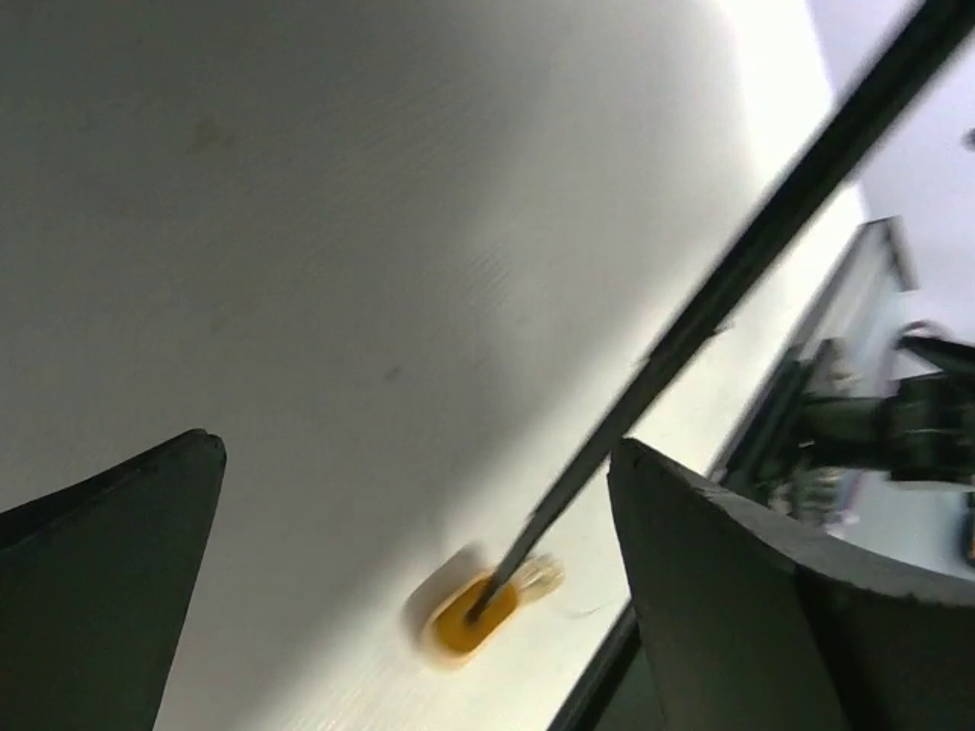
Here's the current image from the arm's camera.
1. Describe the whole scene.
A pale, slightly marked tabletop fills most of the view, with dark gripper fingers at the lower left and right. A long dark rod slants down from the upper right to a small pale item with an orange-yellow middle. Blurry dark equipment is visible beyond the table's edge on the right.
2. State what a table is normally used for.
Holding things at a convenient height.
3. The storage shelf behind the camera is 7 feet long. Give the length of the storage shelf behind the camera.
The storage shelf behind the camera is 7 feet long.
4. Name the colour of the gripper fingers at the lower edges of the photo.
The gripper fingers are dark grey to black.
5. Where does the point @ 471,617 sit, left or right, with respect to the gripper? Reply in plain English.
Going by the photo, right.
